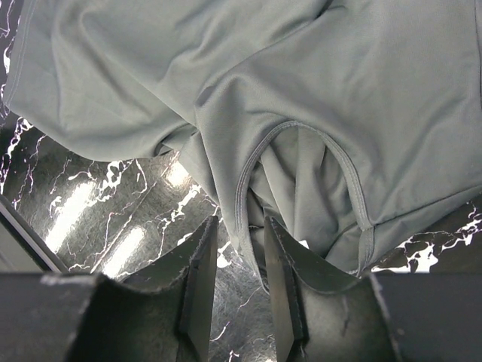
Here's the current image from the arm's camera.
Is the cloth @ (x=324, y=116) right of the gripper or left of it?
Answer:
right
